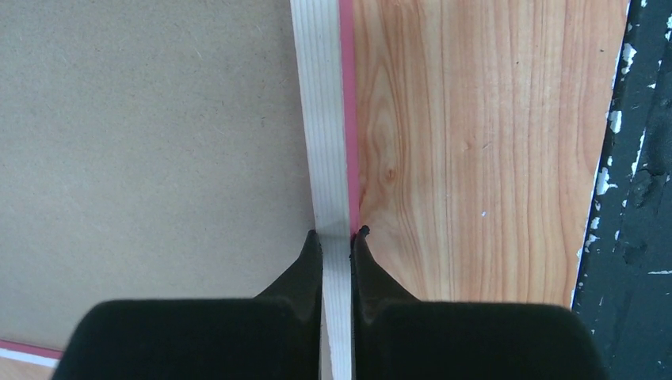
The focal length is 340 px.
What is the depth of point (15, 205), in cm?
19.3
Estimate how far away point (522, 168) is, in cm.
12.6
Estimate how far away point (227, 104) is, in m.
0.134
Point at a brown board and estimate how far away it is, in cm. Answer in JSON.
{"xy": [486, 71], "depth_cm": 11.2}
